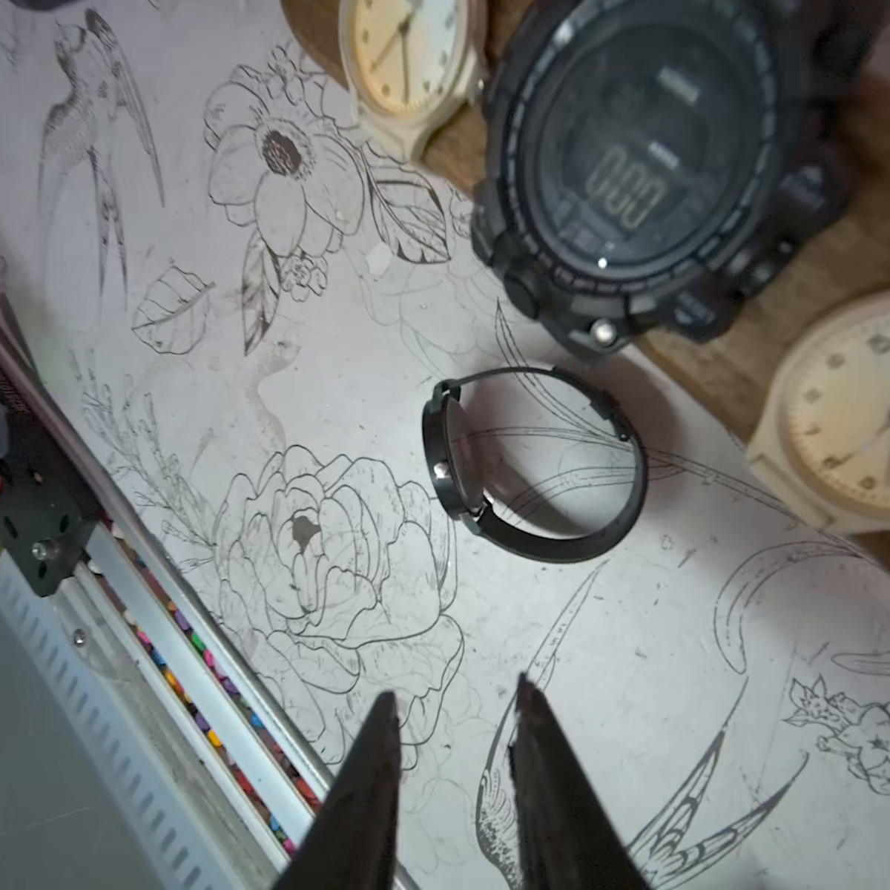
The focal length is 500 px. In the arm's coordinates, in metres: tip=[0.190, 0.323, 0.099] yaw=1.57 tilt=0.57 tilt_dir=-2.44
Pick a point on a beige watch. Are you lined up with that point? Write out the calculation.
Beige watch: at (408, 54)
Spot straight below the gripper: (557, 577)
Gap right in the image ≈ -0.013 m
Gap up in the image ≈ 0.118 m
Image right, in the arm's axes = (cos(yaw), sin(yaw)) = (cos(1.57), sin(1.57)) = (0.001, 1.000)
Image up, in the arm's axes = (-sin(yaw), cos(yaw)) = (-1.000, 0.001)
Move = gap right × image right + gap up × image up = -0.013 × (0.001, 1.000) + 0.118 × (-1.000, 0.001) = (-0.118, -0.013) m
Goal = tip + move = (0.190, 0.323) + (-0.118, -0.013) = (0.072, 0.310) m
Distance to move = √((-0.118)² + (-0.013)²) = 0.119 m
Lined up (within 0.02 m)? 0.119 ≥ 0.02, so no
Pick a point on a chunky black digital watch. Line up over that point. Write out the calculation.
Chunky black digital watch: at (635, 162)
Spot straight below the gripper: (557, 577)
Gap right in the image ≈ 0.030 m
Gap up in the image ≈ 0.088 m
Image right, in the arm's axes = (cos(yaw), sin(yaw)) = (cos(1.57), sin(1.57)) = (0.001, 1.000)
Image up, in the arm's axes = (-sin(yaw), cos(yaw)) = (-1.000, 0.001)
Move = gap right × image right + gap up × image up = 0.030 × (0.001, 1.000) + 0.088 × (-1.000, 0.001) = (-0.088, 0.030) m
Goal = tip + move = (0.190, 0.323) + (-0.088, 0.030) = (0.102, 0.353) m
Distance to move = √((-0.088)² + 0.030²) = 0.093 m
Lined up to begin with (within 0.02 m)? 0.093 ≥ 0.02, so no
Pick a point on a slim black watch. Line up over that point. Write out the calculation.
Slim black watch: at (526, 470)
Spot straight below the gripper: (557, 577)
Gap right in the image ≈ -0.012 m
Gap up in the image ≈ 0.035 m
Image right, in the arm's axes = (cos(yaw), sin(yaw)) = (cos(1.57), sin(1.57)) = (0.001, 1.000)
Image up, in the arm's axes = (-sin(yaw), cos(yaw)) = (-1.000, 0.001)
Move = gap right × image right + gap up × image up = -0.012 × (0.001, 1.000) + 0.035 × (-1.000, 0.001) = (-0.035, -0.012) m
Goal = tip + move = (0.190, 0.323) + (-0.035, -0.012) = (0.155, 0.311) m
Distance to move = √((-0.035)² + (-0.012)²) = 0.037 m
Lined up to begin with (within 0.02 m)? 0.037 ≥ 0.02, so no
